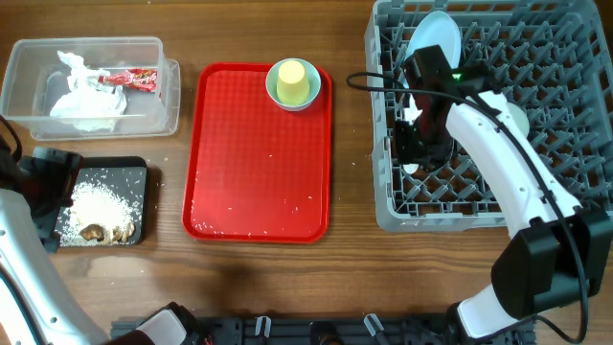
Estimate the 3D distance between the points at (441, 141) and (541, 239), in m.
0.272
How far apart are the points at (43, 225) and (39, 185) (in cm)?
7.2
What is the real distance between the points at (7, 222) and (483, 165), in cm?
49.4
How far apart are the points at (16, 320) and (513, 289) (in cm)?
47.6
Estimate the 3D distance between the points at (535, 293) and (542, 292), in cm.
0.8
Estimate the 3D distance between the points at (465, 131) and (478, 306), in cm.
26.2
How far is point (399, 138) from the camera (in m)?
0.715
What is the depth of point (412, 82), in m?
0.651
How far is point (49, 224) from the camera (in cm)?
57.3
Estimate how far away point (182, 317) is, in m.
0.699
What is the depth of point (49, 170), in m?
0.585
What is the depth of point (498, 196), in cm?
49.2
